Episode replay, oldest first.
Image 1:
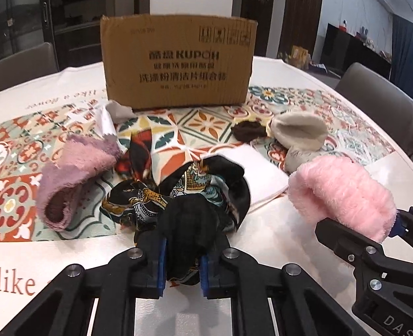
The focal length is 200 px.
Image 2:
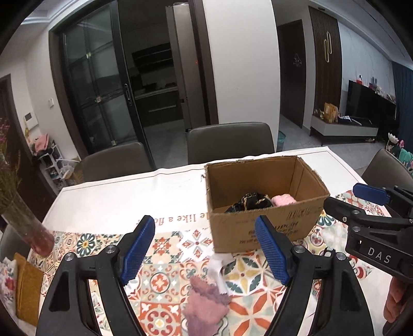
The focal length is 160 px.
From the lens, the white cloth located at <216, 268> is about 11 inches away.
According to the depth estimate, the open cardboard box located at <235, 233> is 11 inches from the camera.
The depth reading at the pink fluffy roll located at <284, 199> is 14 inches.
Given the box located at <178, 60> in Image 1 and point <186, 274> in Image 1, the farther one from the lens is the box located at <178, 60> in Image 1.
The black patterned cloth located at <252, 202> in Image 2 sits 14 inches from the camera.
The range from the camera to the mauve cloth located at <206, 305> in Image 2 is 9 inches.
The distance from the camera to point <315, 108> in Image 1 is 16 inches.
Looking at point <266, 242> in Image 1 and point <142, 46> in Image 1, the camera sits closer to point <266, 242> in Image 1.
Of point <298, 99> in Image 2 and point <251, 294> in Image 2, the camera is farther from point <298, 99> in Image 2.
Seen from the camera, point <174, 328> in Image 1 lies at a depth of 4 inches.
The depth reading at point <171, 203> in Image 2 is 19 inches.
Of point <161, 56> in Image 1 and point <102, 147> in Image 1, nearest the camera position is point <102, 147> in Image 1.
